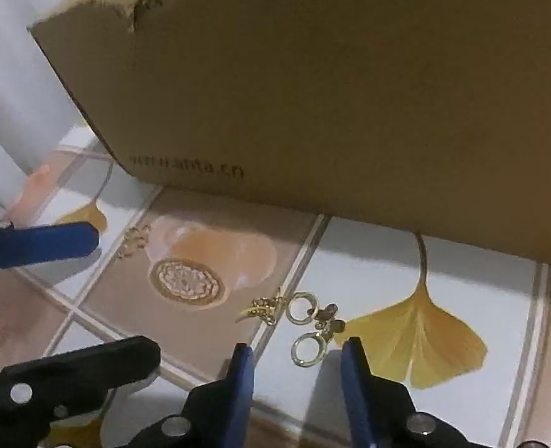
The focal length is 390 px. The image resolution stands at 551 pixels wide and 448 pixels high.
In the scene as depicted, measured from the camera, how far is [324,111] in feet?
0.386

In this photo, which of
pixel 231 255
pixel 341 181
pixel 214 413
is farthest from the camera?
pixel 231 255

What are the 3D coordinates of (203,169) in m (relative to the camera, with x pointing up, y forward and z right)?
(0.026, 0.179, -0.034)

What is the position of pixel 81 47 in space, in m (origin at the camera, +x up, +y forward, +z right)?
(0.075, 0.135, -0.081)

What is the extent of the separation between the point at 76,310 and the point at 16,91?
1.123 m

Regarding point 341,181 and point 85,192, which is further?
point 85,192

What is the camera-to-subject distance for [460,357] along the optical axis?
113 millimetres

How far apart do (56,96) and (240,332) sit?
1266 mm

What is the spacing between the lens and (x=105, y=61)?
5.42 inches

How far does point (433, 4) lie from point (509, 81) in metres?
0.027

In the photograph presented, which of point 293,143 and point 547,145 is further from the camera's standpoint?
point 293,143

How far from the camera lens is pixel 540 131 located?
0.085 m

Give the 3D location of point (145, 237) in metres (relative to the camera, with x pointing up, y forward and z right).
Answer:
(-0.006, 0.189, -0.066)

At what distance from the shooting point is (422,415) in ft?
0.244

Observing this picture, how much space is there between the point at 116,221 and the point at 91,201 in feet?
0.115

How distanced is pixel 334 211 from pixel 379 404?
9.3cm

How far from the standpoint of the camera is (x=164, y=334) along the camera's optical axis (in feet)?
0.492

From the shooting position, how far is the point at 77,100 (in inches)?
6.79

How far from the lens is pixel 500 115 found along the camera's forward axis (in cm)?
8.9

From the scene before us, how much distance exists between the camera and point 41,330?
0.554ft

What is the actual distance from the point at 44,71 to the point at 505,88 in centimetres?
130.7

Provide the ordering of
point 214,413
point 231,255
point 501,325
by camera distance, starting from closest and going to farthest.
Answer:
point 214,413 → point 501,325 → point 231,255

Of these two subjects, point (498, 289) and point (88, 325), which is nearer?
point (498, 289)
